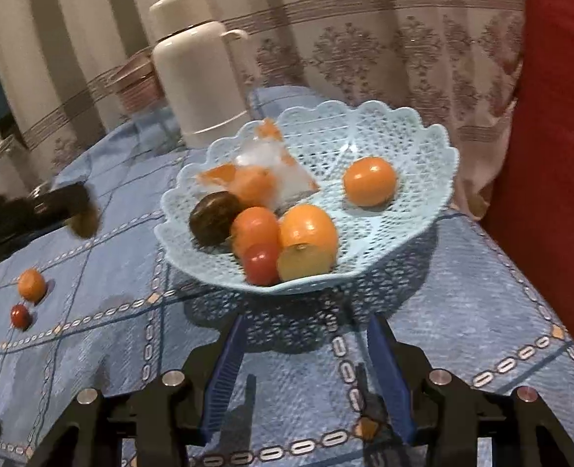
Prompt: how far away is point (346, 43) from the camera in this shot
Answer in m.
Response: 0.520 m

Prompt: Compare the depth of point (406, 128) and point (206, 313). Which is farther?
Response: point (406, 128)

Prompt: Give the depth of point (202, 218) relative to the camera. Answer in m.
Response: 0.201 m

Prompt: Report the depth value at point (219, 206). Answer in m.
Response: 0.204 m

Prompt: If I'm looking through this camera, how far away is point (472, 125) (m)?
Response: 0.716 m

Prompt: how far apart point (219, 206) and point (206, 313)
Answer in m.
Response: 0.074 m

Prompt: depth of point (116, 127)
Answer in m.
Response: 0.543 m

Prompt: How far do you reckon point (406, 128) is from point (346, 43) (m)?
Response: 0.418 m

